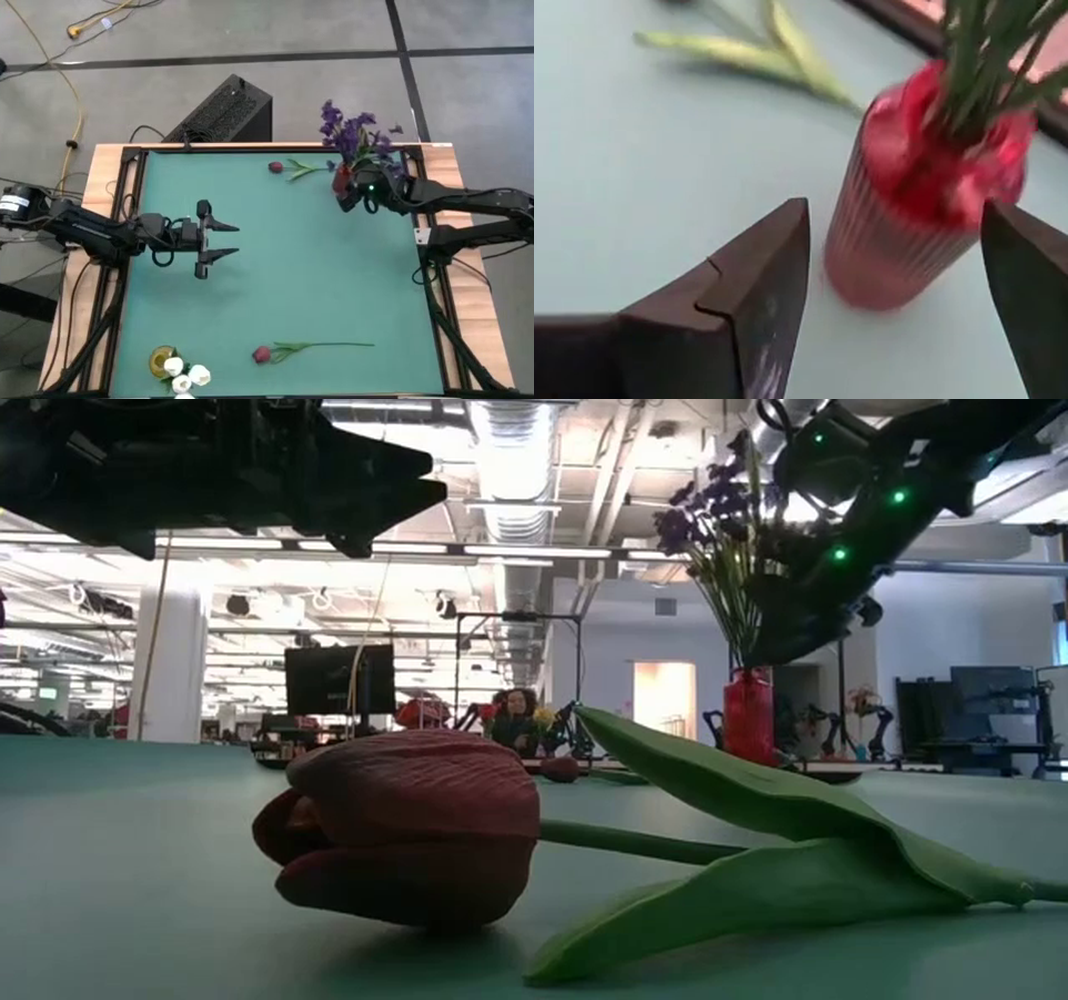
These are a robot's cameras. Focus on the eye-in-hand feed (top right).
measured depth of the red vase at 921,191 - 5.0 inches
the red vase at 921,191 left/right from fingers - right 0.3 inches
